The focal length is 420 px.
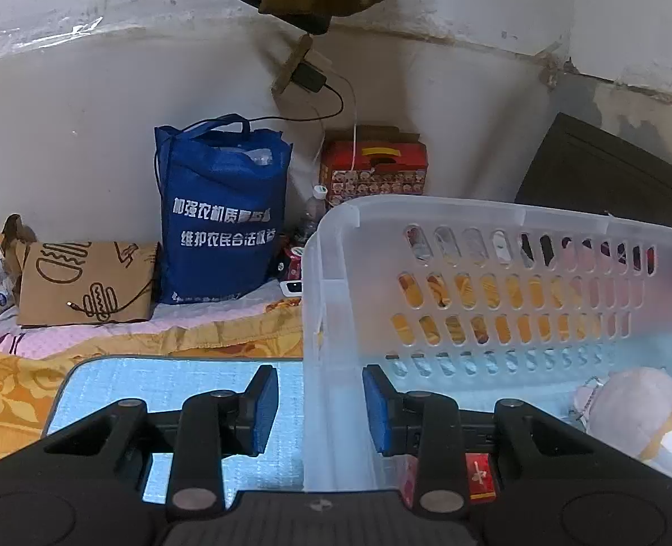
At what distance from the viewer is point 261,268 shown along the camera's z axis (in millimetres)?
852

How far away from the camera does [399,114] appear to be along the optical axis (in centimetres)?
96.3

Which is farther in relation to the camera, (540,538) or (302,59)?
(302,59)

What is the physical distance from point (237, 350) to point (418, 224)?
52.3 centimetres

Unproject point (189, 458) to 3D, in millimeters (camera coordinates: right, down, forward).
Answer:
(-27, 35, 70)

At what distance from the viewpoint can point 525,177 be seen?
3.871 ft

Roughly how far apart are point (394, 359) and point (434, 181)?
95.9 cm

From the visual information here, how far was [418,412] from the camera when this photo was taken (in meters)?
0.098

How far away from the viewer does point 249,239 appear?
799 millimetres

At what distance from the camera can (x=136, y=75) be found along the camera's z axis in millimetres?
685

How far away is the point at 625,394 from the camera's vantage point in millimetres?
194

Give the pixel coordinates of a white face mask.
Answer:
(638, 410)

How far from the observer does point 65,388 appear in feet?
0.756

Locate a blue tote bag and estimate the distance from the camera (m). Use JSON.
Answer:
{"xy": [222, 219], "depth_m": 0.755}

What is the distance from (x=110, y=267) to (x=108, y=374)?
637 mm

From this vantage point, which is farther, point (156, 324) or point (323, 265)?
point (156, 324)

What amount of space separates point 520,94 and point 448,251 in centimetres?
109.2

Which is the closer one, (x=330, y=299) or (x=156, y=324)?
(x=330, y=299)

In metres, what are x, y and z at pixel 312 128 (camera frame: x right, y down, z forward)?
(-0.050, -0.322, 0.895)

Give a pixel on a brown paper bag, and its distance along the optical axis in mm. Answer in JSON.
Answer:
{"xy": [87, 281], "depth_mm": 757}

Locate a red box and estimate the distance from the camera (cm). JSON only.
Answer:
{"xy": [373, 174], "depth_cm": 95.8}

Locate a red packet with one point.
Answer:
[480,472]
